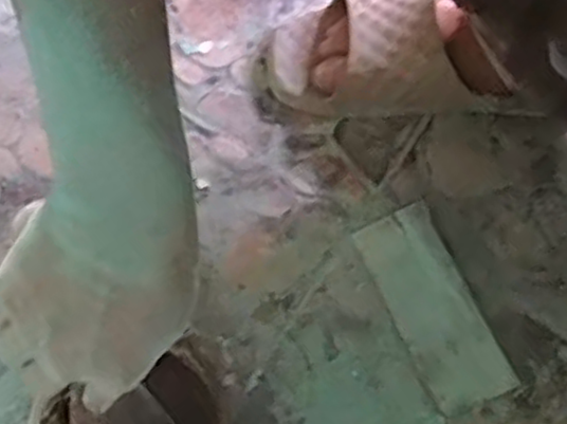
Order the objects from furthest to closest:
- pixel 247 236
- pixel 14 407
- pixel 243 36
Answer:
pixel 243 36
pixel 247 236
pixel 14 407

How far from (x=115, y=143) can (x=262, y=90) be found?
0.33 m

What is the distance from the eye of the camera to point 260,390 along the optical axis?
49.7 centimetres

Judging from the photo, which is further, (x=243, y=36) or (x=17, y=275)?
(x=243, y=36)

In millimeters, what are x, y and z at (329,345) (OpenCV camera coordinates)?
(31, 90, 511)

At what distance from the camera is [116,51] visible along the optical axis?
0.27m

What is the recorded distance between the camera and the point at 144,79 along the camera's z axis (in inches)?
10.91

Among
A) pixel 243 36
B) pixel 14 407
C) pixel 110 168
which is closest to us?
pixel 110 168

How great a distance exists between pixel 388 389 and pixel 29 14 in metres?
0.34

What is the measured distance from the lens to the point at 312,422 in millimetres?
493

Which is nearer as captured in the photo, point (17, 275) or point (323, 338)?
point (17, 275)

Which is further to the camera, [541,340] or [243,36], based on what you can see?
[243,36]

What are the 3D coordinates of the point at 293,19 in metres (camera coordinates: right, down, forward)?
(0.008, -0.161, 0.633)

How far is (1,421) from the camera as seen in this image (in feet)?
1.57

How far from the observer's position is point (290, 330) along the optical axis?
1.688ft

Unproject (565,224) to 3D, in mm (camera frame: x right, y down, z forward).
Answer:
(205, 9, 561)

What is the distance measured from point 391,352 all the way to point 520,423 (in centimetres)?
9.3

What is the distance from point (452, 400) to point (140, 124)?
0.32m

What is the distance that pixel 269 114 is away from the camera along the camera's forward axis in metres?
0.59

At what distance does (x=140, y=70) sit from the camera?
10.87 inches

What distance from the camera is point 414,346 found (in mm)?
512

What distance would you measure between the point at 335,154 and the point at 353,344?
0.482ft

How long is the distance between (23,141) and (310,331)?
259 mm
